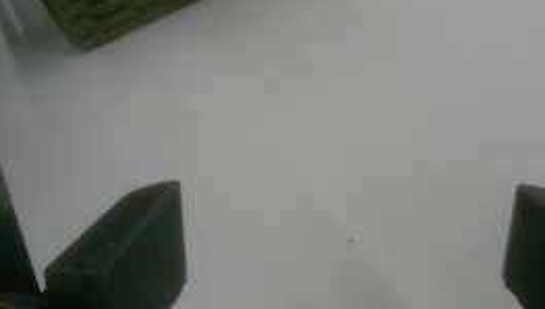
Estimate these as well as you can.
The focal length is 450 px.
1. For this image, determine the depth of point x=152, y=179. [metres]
Roughly 0.255 metres.
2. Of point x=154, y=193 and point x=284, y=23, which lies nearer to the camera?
Point x=154, y=193.
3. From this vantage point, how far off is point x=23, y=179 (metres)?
Roughly 0.272 metres.
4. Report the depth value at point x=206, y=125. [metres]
Roughly 0.277 metres.
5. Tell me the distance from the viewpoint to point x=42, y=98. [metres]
Roughly 0.323 metres.
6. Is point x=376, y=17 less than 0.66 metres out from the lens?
Yes.
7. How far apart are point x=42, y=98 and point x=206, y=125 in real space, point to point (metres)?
Roughly 0.128 metres.
